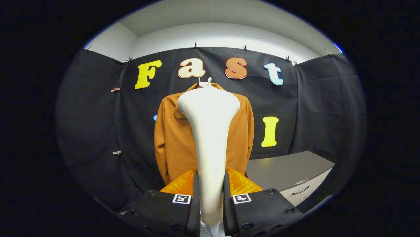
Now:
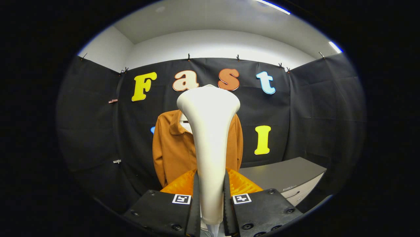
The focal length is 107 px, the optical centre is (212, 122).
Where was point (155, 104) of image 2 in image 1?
[158, 91]
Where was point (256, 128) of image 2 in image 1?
[264, 119]
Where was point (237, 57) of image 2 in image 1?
[244, 48]
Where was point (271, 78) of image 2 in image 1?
[279, 70]
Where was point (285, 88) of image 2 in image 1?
[292, 80]
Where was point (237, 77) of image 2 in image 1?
[244, 66]
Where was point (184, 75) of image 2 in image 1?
[190, 63]
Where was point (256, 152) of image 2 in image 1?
[262, 144]
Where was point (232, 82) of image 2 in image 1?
[240, 71]
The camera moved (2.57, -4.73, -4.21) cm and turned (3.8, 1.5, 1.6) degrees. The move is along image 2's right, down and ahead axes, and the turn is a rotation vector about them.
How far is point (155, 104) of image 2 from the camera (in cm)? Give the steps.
Same point in image 1: (158, 91)
Lens distortion: too large to triangulate
Depth ≈ 80.7 cm
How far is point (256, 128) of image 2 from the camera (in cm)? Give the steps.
Same point in image 1: (264, 119)
Lens distortion: small
Without the rotation = (264, 119) rotated by (-3.8, -1.5, -1.6) degrees = (261, 125)
Shift in x = 261 - 256 = 5 px, too small to triangulate
Depth ≈ 89.0 cm
